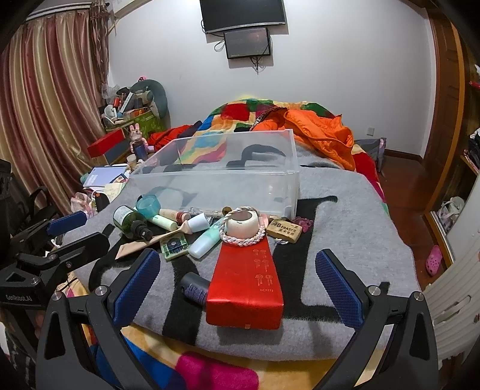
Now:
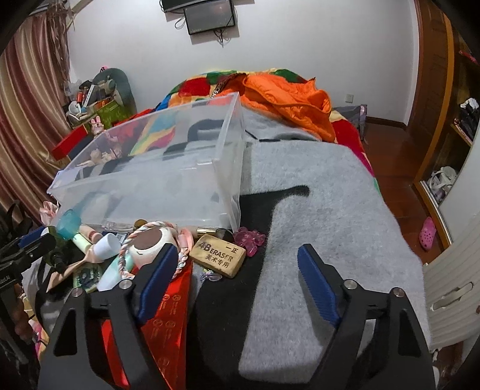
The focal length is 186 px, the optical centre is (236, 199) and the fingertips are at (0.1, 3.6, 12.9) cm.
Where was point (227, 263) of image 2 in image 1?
[293, 233]
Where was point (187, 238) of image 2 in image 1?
[264, 219]
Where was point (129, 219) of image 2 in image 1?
[212, 207]
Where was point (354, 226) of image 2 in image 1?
[363, 221]
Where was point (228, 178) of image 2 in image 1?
[296, 185]
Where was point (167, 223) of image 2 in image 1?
[253, 208]
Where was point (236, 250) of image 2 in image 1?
[297, 227]
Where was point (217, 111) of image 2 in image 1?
[270, 139]
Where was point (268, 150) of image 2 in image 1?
[310, 173]
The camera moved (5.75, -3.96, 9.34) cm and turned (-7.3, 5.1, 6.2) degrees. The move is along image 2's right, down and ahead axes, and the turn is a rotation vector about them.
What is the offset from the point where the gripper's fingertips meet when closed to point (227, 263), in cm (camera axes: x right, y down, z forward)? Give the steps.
In image 1: (293, 233)
Lens distortion: small
Corrected for the turn = (293, 233) rotated by (7.3, -5.1, -6.2) degrees = (277, 203)
Disparity in y = 203 - 263 = -60 px
Pixels from centre = 203 - 199 = 4 px
Depth = (focal length · move down - pixels from centre · move ahead) / disparity = (186 · (-3.96) - 4 · 9.34) / (-60) = (-736.56 - 37.36) / (-60) = -773.92 / (-60) = 12.9 cm
Right of the camera ≈ -0.6 cm
Down from the camera ≈ 4.7 cm
From the fingertips = (right, down, depth) - fingertips = (-0.6, 4.7, 12.9) - (0.1, 3.6, 12.9) = (-0.7, 1.1, 0.0) cm
Is that point where the fingertips would close? maybe
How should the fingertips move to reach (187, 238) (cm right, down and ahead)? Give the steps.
In image 1: (264, 219)
Lens distortion: small
Corrected for the turn = (264, 219) rotated by (7.3, -5.1, -6.2) degrees = (248, 193)
Disparity in x = 248 - 187 = 61 px
Pixels from centre = 248 - 236 = 12 px
Depth = (focal length · move right - pixels from centre · move ahead) / disparity = (186 · 5.75 - 12 · 9.34) / 61 = (1069.5 - 112.08) / 61 = 957.42 / 61 = 15.7 cm
Right of the camera ≈ -4.3 cm
Down from the camera ≈ 3.4 cm
From the fingertips = (right, down, depth) - fingertips = (-4.3, 3.4, 15.7) - (0.1, 3.6, 12.9) = (-4.4, -0.2, 2.8) cm
Is that point where the fingertips would close? no
